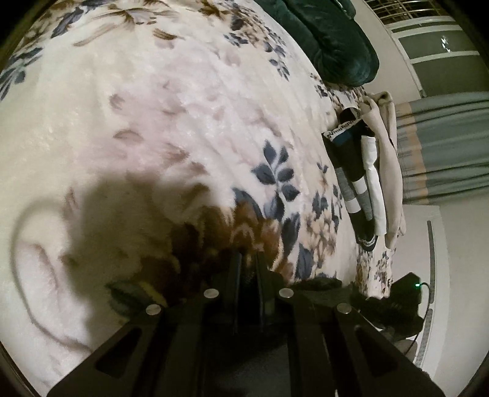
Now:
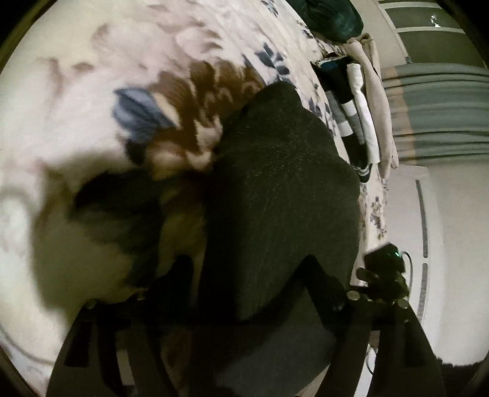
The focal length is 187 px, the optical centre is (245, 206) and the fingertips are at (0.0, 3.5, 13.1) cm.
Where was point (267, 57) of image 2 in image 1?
[266, 170]
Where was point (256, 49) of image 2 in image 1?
[253, 162]
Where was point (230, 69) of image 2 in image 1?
[217, 219]
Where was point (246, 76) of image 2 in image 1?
[236, 219]
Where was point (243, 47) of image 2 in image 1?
[236, 166]
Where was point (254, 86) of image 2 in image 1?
[245, 228]
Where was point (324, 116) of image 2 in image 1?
[330, 204]
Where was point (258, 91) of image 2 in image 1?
[249, 232]
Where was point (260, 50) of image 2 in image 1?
[258, 163]
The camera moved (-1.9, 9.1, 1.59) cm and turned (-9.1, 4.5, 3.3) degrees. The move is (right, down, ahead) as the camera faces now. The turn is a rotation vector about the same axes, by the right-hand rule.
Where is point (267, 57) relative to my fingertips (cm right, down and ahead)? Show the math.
Match in image 1: (266, 170)
Lens distortion: too large to triangulate
Depth: about 14.9 cm
Right of the camera: about 2.3 cm
Down from the camera: about -15.6 cm
Offset = (right, down, depth) - fingertips = (2.3, -15.6, 14.9) - (0.0, 3.5, 13.1) = (2.3, -19.1, 1.8) cm
Between the fingers? no
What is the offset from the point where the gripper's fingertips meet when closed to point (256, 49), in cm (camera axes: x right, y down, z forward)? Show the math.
Match in image 1: (253, 162)
Lens distortion: too large to triangulate
Depth: about 13.7 cm
Right of the camera: about 1.1 cm
Down from the camera: about -15.7 cm
Offset = (right, down, depth) - fingertips = (1.1, -15.7, 13.7) - (0.0, 3.5, 13.1) = (1.1, -19.2, 0.6) cm
Between the fingers? no
